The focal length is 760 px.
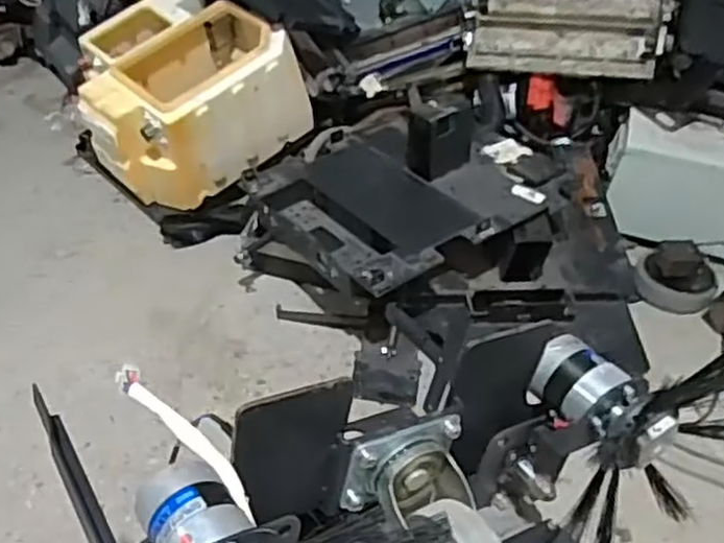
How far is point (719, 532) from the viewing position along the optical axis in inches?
45.60

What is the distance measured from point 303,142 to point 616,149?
0.619m

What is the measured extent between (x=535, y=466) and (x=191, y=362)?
30.48 inches

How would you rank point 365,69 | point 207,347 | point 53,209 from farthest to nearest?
point 365,69, point 53,209, point 207,347

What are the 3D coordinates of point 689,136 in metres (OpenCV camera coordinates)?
(0.599, -0.238, 1.584)

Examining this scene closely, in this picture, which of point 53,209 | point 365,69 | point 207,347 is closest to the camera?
point 207,347

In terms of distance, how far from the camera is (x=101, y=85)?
1.505 meters

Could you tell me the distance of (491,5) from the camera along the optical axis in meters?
1.755

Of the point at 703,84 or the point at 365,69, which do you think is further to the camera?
the point at 365,69

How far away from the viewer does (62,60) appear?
196.3 centimetres

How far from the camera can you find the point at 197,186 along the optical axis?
5.032ft

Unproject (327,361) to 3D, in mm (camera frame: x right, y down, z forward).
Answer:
(-65, 159, 1305)

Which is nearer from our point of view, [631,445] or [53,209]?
[631,445]

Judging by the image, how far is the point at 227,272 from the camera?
1467mm

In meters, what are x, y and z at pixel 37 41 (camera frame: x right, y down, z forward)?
(-0.853, -0.591, 1.995)

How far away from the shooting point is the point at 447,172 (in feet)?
4.577

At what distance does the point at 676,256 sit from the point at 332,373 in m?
0.675

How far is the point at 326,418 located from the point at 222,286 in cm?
96.6

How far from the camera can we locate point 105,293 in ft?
4.569

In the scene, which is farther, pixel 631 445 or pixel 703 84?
pixel 703 84

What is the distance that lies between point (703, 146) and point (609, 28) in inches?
12.55

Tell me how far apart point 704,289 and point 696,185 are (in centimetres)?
19.5

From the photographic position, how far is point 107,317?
1347mm
